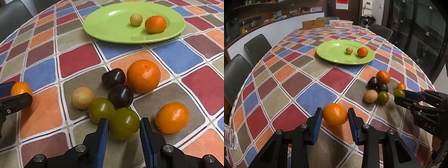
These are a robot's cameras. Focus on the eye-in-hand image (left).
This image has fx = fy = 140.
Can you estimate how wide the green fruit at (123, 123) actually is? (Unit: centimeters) That'd be about 2.8 centimeters.
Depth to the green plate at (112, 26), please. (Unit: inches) Around 11.4 inches.
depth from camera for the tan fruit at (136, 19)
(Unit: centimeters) 26.6 centimeters or so.
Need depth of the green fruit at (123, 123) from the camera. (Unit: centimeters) It's 12.1 centimeters away.
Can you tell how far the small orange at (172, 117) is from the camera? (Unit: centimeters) I'd say 12.4 centimeters.
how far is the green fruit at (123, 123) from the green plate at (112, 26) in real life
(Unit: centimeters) They're about 23.3 centimeters apart.
